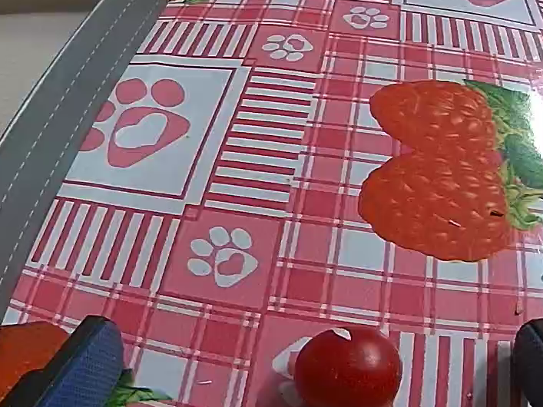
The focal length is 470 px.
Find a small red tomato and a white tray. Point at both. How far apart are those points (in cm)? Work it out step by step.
Small red tomato: pixel (349, 370), depth ≈ 9.3 cm
White tray: pixel (12, 44), depth ≈ 18.6 cm
Difference across the image ≈ 18.6 cm
Depth difference = 18.6 - 9.3 = 9.3 cm
Distance = sqrt(difference across the image^2 + depth difference^2) = sqrt(18.6^2 + 9.3^2) = 20.8 cm
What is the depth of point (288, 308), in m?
0.120
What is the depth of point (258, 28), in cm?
19.2
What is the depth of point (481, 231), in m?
0.134
